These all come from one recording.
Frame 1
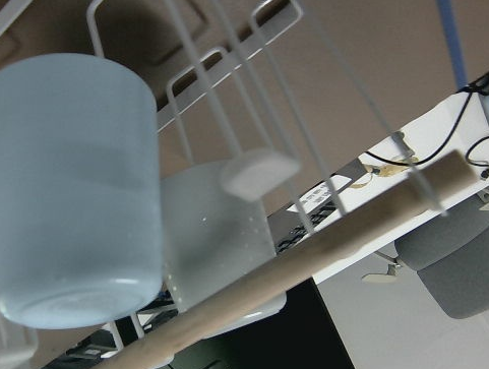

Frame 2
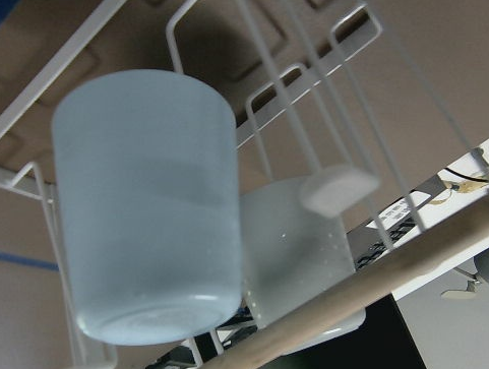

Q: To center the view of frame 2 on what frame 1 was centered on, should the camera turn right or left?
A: Right
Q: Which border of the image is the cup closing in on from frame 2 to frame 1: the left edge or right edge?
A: Left edge
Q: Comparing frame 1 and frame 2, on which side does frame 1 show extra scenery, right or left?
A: Right
